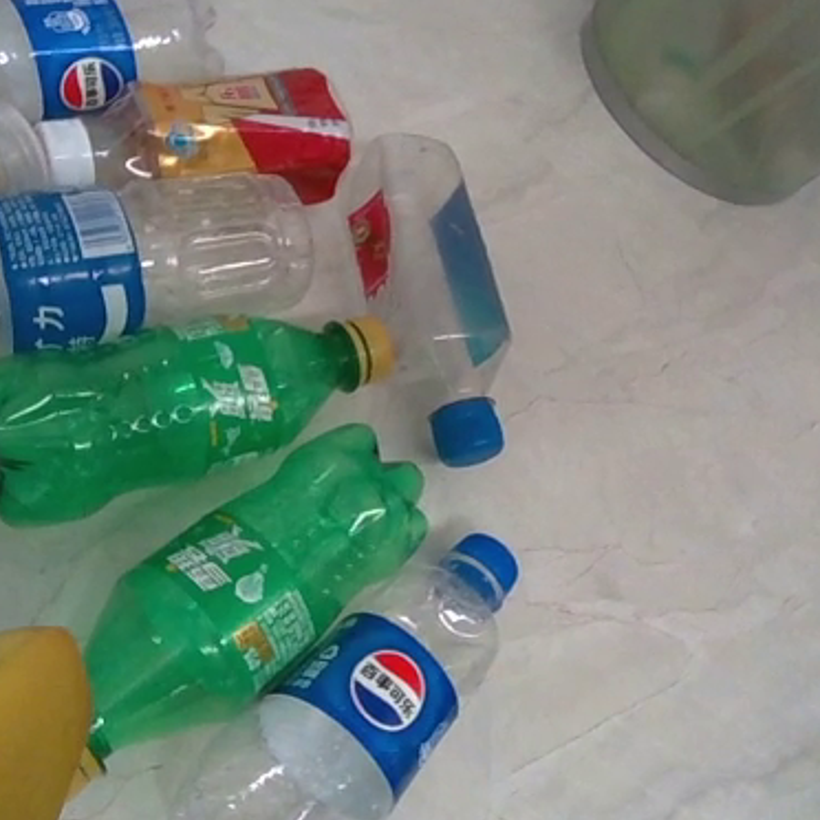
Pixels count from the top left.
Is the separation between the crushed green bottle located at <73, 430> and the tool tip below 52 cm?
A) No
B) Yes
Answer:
B
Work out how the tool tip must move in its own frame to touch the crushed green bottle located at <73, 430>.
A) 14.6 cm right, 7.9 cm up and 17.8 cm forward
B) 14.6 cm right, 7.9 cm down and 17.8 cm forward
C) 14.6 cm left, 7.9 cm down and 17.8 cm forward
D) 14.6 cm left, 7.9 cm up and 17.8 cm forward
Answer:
C
